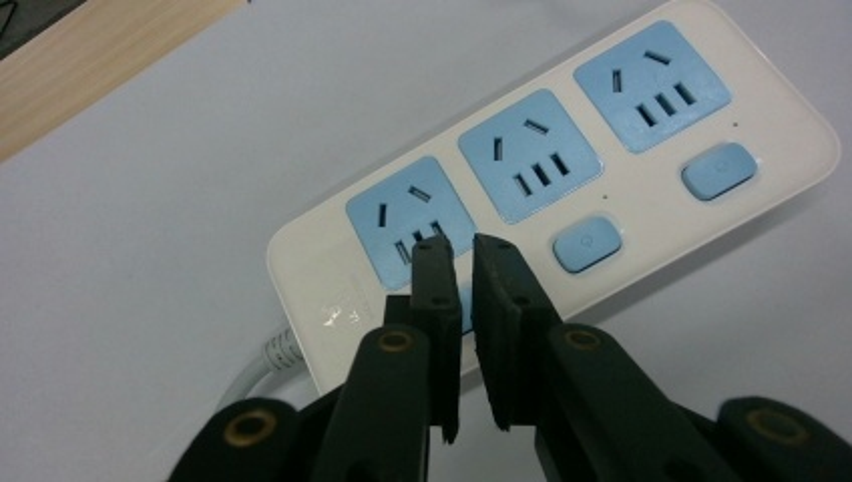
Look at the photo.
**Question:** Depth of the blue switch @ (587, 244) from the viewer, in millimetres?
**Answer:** about 124 millimeters

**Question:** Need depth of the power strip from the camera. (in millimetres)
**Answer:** about 127 millimeters

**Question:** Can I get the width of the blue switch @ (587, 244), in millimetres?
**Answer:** about 12 millimeters

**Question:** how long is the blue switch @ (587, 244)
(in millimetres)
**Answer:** about 18 millimeters

